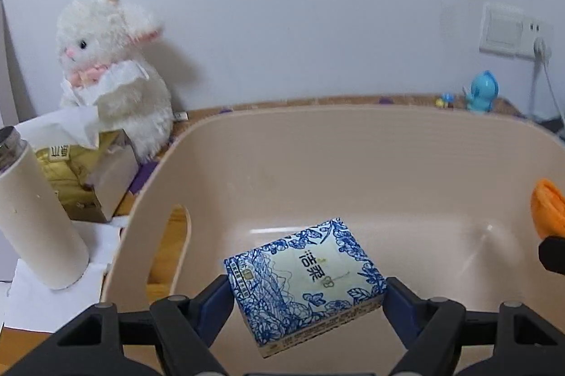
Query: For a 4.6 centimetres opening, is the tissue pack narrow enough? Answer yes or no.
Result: no
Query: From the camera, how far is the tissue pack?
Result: It's roughly 14.5 centimetres from the lens.
